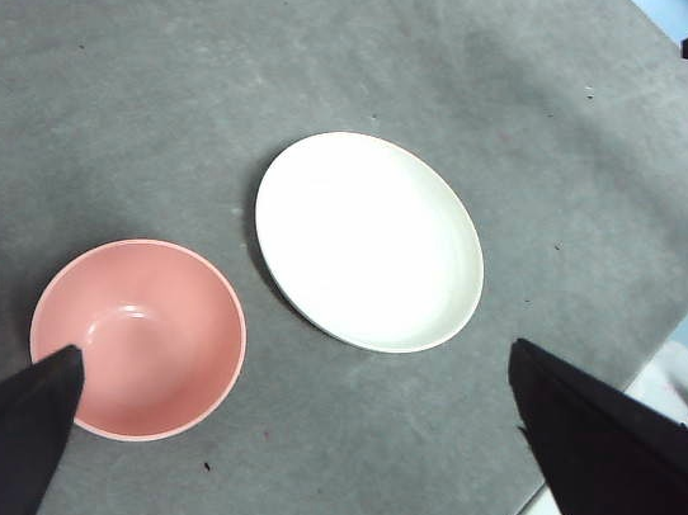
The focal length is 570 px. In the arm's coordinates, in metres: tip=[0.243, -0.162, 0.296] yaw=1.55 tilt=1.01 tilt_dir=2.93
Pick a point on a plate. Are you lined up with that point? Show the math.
Plate: at (368, 240)
Going straight down, the gripper lands: below the picture
Error right in the picture: about 0.140 m
Error up in the picture: about 0.228 m
Picture right, in the arm's axes = (cos(yaw), sin(yaw)) = (cos(1.55), sin(1.55)) = (0.021, 1.000)
Picture up, in the arm's axes = (-sin(yaw), cos(yaw)) = (-1.000, 0.021)
Move = error right * picture right + error up * picture up = 0.140 * (0.021, 1.000) + 0.228 * (-1.000, 0.021) = (-0.225, 0.145) m
Target = tip + move = (0.243, -0.162) + (-0.225, 0.145) = (0.018, -0.017) m
Length of the move = sqrt((-0.225)^2 + 0.145^2) = 0.268 m
Lined up (within 0.02 m)? 0.268 >= 0.02, so no
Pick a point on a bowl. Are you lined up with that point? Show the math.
Bowl: at (138, 338)
Going straight down, the gripper lands: below the picture
Error right in the picture: about -0.035 m
Error up in the picture: about 0.114 m
Picture right, in the arm's axes = (cos(yaw), sin(yaw)) = (cos(1.55), sin(1.55)) = (0.021, 1.000)
Picture up, in the arm's axes = (-sin(yaw), cos(yaw)) = (-1.000, 0.021)
Move = error right * picture right + error up * picture up = -0.035 * (0.021, 1.000) + 0.114 * (-1.000, 0.021) = (-0.115, -0.033) m
Target = tip + move = (0.243, -0.162) + (-0.115, -0.033) = (0.128, -0.195) m
Length of the move = sqrt((-0.115)^2 + (-0.033)^2) = 0.120 m
Lined up (within 0.02 m)? 0.120 >= 0.02, so no
